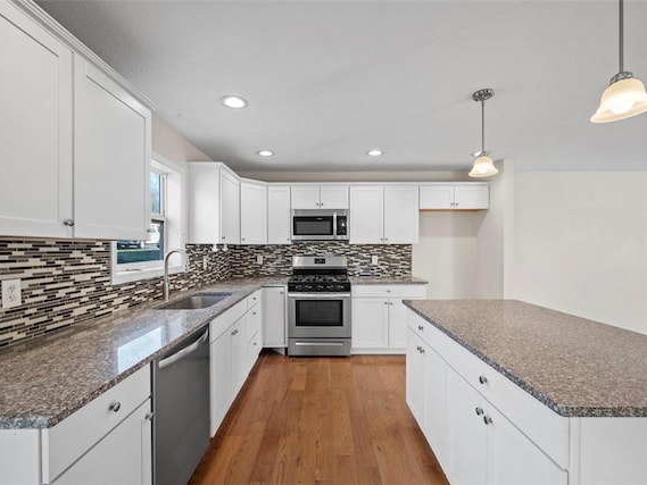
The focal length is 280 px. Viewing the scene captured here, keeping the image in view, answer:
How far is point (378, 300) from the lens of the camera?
11.2 feet

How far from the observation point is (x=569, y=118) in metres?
2.34

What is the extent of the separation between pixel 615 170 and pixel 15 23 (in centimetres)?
602

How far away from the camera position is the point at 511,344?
1.22 meters

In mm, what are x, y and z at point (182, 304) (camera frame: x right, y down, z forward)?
(-1170, 520, 2345)

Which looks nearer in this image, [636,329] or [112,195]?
[112,195]

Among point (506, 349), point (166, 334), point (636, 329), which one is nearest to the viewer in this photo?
point (506, 349)

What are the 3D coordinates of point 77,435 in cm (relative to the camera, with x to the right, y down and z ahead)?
(-69, 55, 80)

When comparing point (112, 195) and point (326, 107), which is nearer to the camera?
point (112, 195)

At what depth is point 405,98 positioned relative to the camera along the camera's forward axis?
1988mm

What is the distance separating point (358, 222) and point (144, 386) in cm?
298

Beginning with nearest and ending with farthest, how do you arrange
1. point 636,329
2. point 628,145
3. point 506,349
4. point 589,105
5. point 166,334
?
point 506,349, point 166,334, point 589,105, point 628,145, point 636,329

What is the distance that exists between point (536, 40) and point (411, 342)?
6.31ft

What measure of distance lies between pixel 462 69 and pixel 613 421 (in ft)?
5.72

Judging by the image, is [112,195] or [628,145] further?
[628,145]

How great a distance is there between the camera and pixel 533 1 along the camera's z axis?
120 centimetres

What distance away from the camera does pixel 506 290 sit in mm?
3429

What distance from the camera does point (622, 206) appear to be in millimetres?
4097

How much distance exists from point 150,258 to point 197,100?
136 centimetres

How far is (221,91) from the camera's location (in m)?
1.89

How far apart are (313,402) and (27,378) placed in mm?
1923

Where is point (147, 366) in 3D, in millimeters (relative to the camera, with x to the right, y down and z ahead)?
(-717, 505, 1149)

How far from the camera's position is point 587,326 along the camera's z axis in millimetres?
1494
